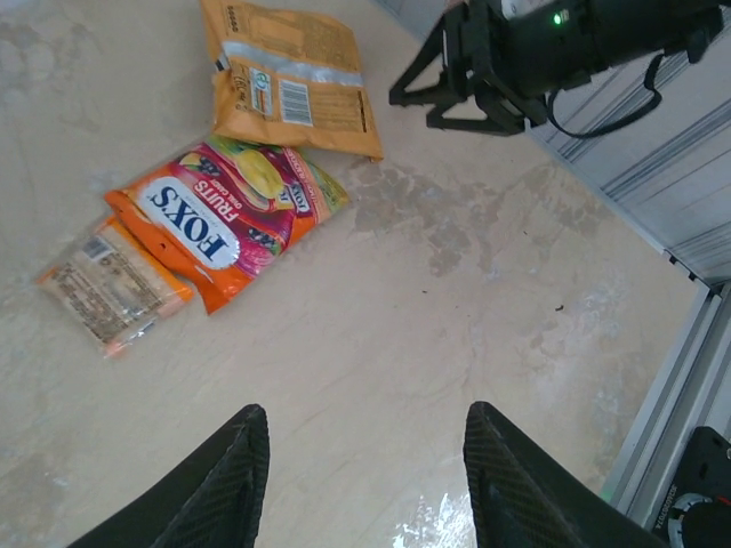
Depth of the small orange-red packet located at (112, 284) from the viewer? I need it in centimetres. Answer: 33.5 cm.
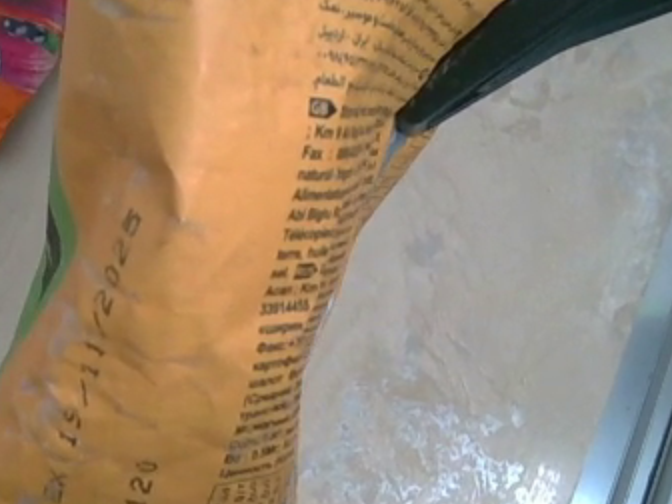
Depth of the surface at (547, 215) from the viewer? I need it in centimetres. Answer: 46.6 cm.
